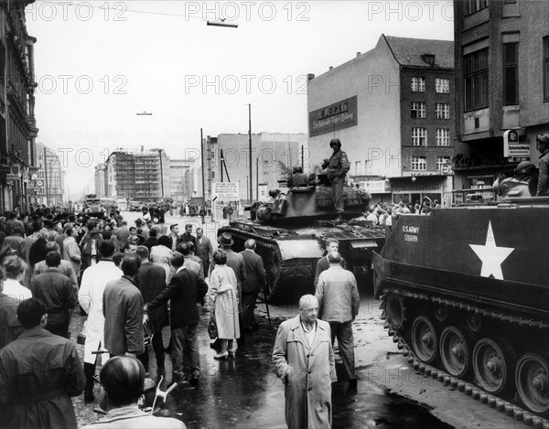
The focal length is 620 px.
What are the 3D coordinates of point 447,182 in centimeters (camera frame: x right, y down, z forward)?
(1028, -190, 3675)

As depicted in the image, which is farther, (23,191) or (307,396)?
(23,191)

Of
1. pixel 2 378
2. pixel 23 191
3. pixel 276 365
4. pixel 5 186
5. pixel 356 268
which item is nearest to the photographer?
pixel 2 378

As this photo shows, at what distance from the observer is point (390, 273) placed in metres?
9.48

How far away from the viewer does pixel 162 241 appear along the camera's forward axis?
432 inches

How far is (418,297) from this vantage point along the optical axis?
8.61 meters

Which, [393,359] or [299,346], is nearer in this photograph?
[299,346]

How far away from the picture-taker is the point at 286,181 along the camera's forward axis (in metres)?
17.5

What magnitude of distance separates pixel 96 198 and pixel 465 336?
63.5m

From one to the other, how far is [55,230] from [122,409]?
483 inches

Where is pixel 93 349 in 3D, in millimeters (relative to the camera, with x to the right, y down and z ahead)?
(-2116, 1586, 7258)

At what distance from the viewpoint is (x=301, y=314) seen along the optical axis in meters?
5.47

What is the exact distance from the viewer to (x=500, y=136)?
71.3 ft

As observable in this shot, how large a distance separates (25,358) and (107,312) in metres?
2.50

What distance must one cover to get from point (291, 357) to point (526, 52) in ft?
59.4

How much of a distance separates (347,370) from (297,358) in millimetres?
2791

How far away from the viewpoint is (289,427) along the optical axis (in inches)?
214

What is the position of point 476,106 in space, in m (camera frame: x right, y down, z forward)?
(7.51, -4.02, 23.06)

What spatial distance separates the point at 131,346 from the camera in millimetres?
6789

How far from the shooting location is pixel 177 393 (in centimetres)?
774

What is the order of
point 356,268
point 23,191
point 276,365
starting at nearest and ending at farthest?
point 276,365 → point 356,268 → point 23,191

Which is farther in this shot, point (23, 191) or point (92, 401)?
point (23, 191)

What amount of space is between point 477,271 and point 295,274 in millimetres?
6259
